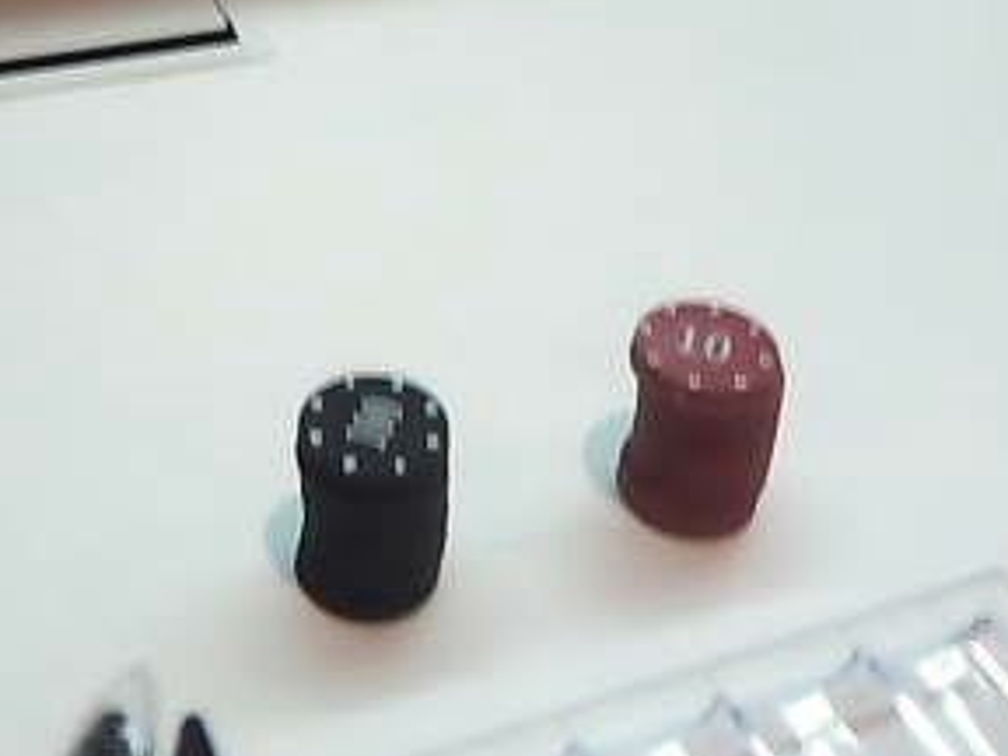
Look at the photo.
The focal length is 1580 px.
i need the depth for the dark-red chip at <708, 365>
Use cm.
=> It's 42.4 centimetres away.
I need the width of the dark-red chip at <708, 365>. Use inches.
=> About 1.4 inches.
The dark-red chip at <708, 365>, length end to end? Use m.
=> I'd put the dark-red chip at <708, 365> at 0.065 metres.
